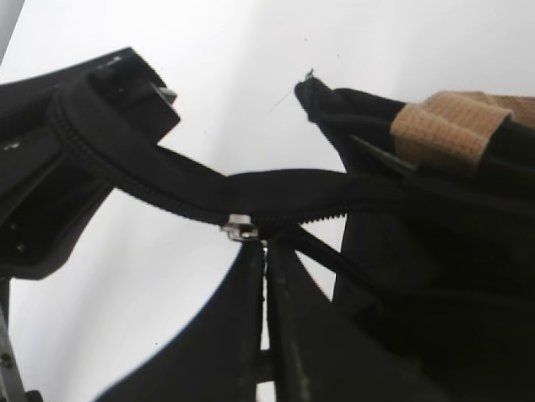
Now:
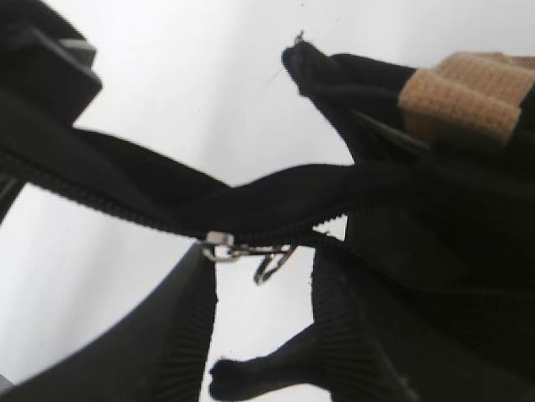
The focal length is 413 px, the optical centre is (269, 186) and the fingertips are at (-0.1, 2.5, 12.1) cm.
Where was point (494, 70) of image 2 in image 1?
[472, 107]
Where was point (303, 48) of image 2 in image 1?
[312, 83]
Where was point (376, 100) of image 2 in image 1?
[372, 128]
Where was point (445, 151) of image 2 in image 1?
[428, 171]
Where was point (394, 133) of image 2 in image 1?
[386, 155]
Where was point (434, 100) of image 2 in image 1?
[419, 129]
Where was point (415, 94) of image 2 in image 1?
[404, 124]
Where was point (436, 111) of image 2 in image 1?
[421, 138]
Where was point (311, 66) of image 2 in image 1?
[319, 97]
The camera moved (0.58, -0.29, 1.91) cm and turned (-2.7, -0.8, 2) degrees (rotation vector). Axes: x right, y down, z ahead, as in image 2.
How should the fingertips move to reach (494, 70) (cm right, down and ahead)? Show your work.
Match in image 1: (472, 107)
Lens distortion: small
With the camera's turn undone = (472, 107) rotated by (2.7, 0.8, -2) degrees = (478, 79)
Shift in x = 478 − 494 = -16 px
Pixels from centre = 478 − 269 = 209 px
Depth = (focal length × move right − pixels from centre × move ahead) ÷ shift = (413 × 0.58 − 209 × 1.91) ÷ (-16) = (239.54 − 399.19) ÷ (-16) = -159.65 ÷ (-16) = 10.0 cm
Right of the camera = (x − centre x) × depth ÷ focal length = (494 − 269) × 10.0 ÷ 413 = 5.4 cm
Down from the camera = (y − centre y) × depth ÷ focal length = (70 − 186) × 10.0 ÷ 413 = -2.8 cm
From the fingertips = (right, down, depth) − fingertips = (5.4, -2.8, 10.0) − (-0.1, 2.5, 12.1) = (5.5, -5.3, -2.1) cm
Between the fingers? no
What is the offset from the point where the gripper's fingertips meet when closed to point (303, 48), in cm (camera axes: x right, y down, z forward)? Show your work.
Match in image 1: (312, 83)
Lens distortion: small, but the parallax is too slight for a reliable depth
Depth ≈ 11.6 cm
Right of the camera = (x − centre x) × depth ÷ focal length = (303 − 269) × 11.6 ÷ 413 = 1.0 cm
Down from the camera = (y − centre y) × depth ÷ focal length = (48 − 186) × 11.6 ÷ 413 = -3.9 cm
From the fingertips = (right, down, depth) − fingertips = (1.0, -3.9, 11.6) − (-0.1, 2.5, 12.1) = (1.1, -6.4, -0.5) cm
Between the fingers? no
